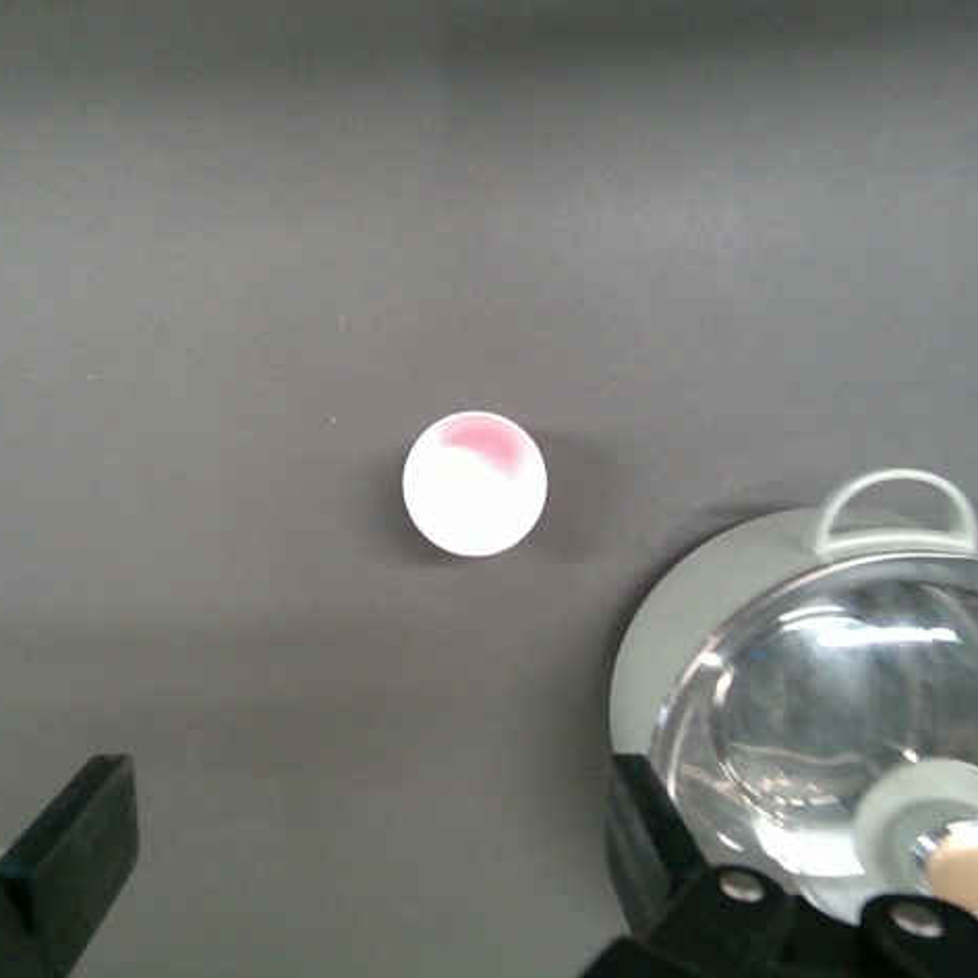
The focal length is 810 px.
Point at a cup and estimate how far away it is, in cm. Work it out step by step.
Pixel: (473, 485)
Edge pixels: (403, 483), (548, 483)
Span in pixels = 548 - 403 = 145 px
True span ~ 8.2 cm
Distance = focal length * true span / span in pixels = 810 * 8.2 / 145 = 45.8 cm
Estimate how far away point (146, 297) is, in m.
0.51
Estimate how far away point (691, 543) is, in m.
0.50
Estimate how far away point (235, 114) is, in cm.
49.0
